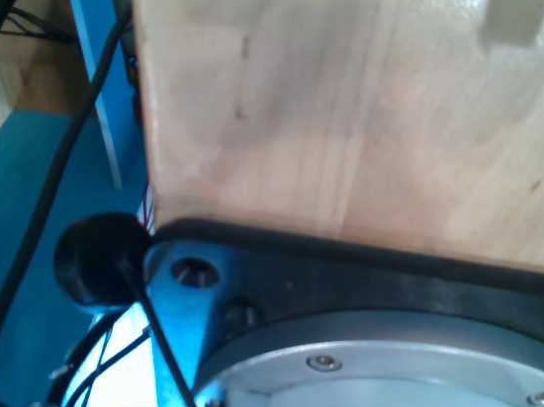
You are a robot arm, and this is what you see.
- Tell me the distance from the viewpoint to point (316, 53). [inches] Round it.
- 4in
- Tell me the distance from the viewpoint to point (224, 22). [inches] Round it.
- 4in
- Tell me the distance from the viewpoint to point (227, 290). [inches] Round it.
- 6in
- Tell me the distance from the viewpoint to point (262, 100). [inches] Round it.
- 4in
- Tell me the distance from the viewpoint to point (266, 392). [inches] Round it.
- 6in
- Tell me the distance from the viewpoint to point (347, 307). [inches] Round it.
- 6in
